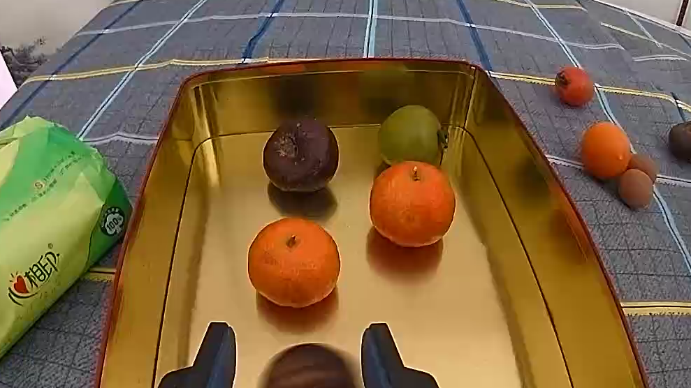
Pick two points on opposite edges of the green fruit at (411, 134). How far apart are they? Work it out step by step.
Real span ~ 3.5 cm
Endpoints: (379, 134), (444, 135)
Span in the image = sqrt((444 - 379)**2 + (135 - 134)**2) = 65 px
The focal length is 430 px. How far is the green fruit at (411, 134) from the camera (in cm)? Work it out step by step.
Depth = focal length * real span / span in the image = 430 * 3.5 / 65 = 23.2 cm
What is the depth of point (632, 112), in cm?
28.0
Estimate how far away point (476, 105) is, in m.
0.23
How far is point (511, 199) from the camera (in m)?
0.20
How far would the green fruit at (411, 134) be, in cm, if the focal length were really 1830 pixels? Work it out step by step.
Depth = focal length * real span / span in the image = 1830 * 3.5 / 65 = 98.5 cm
